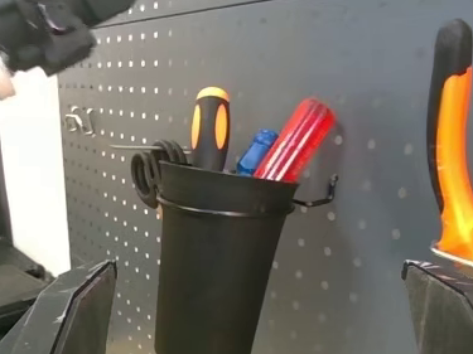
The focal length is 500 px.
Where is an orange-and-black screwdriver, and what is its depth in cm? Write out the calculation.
Pixel: (211, 111)
Opposite edges: (192, 129), (228, 129)
Span in pixels = 228 − 192 = 36 px
True span ≈ 2.4 cm
Depth = focal length × true span ÷ span in pixels = 500 × 2.4 ÷ 36 = 33.3 cm
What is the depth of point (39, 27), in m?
0.253
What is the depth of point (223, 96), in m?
0.331
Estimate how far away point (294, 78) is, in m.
0.331
